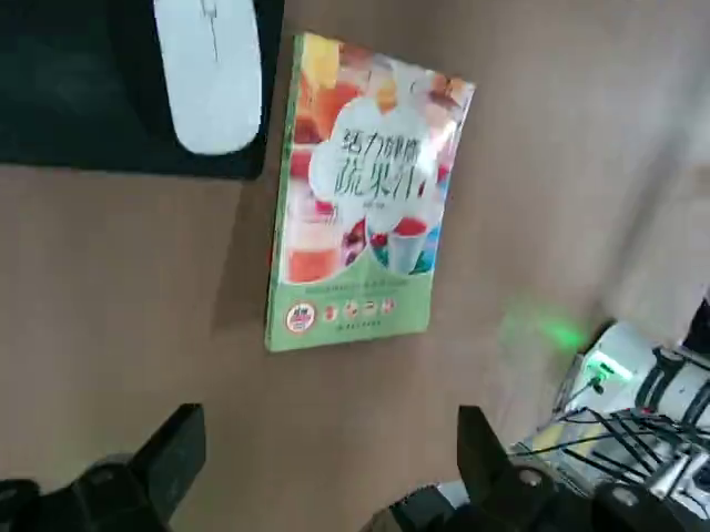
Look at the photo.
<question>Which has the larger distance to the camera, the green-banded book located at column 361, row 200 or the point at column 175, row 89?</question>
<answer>The green-banded book located at column 361, row 200</answer>
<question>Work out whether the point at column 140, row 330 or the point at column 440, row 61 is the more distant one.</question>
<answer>The point at column 440, row 61</answer>
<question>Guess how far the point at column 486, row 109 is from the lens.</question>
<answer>Around 43.2 cm</answer>
